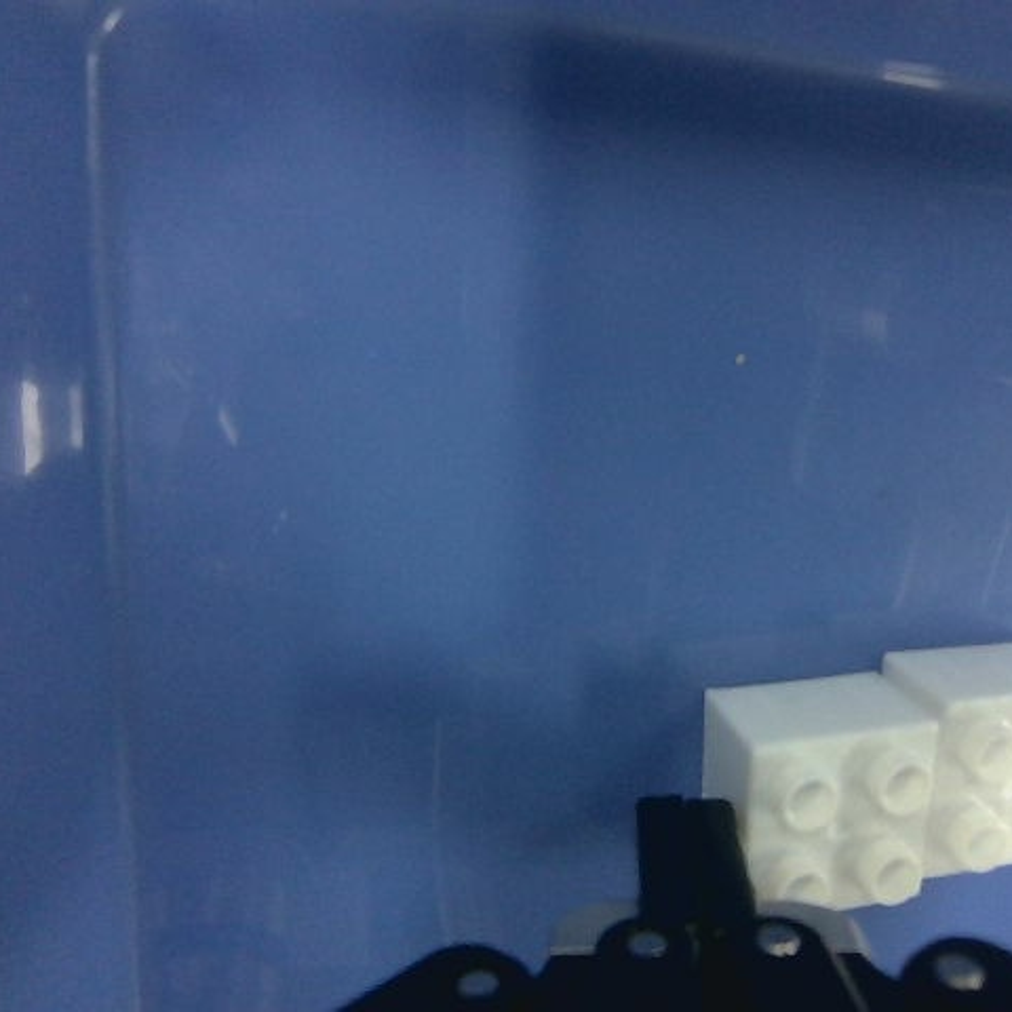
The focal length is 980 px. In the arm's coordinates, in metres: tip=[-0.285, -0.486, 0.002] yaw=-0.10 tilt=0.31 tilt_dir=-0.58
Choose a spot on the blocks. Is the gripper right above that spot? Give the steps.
Blocks: pixel (897, 791)
Spot straight below the gripper: (664, 830)
Offset right in the image: about 0.031 m
Offset up in the image: about 0.015 m
Image right, in the arm's axes = (cos(yaw), sin(yaw)) = (cos(-0.10), sin(-0.10)) = (0.995, -0.100)
Image up, in the arm's axes = (-sin(yaw), cos(yaw)) = (0.100, 0.995)
Move = offset right * image right + offset up * image up = 0.031 * (0.995, -0.100) + 0.015 * (0.100, 0.995) = (0.032, 0.012) m
New position = tip + move = (-0.285, -0.486) + (0.032, 0.012) = (-0.253, -0.474) m
Distance to move = sqrt(0.032^2 + 0.012^2) = 0.034 m
Lined up (within 0.02 m)? 0.034 >= 0.02, so no
